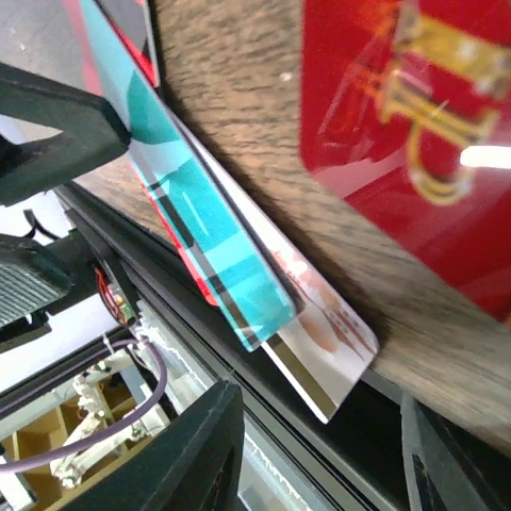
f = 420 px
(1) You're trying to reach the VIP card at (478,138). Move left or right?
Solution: Right
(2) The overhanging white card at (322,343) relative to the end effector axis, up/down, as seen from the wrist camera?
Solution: 20 millimetres up
